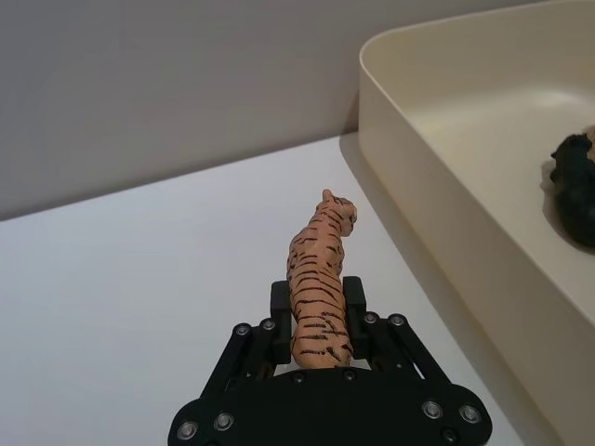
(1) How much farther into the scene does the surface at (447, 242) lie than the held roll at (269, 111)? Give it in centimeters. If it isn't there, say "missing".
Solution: missing
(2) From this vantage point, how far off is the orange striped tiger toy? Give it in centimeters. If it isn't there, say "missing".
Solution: about 16.1 centimetres
